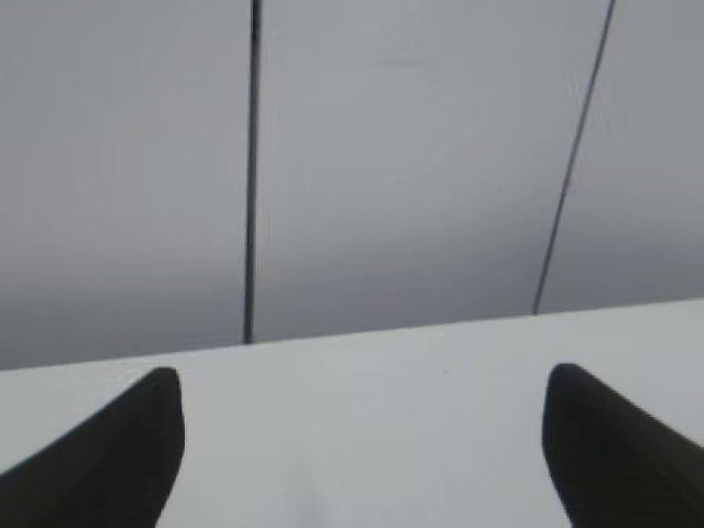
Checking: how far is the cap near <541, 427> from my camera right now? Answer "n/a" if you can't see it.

n/a

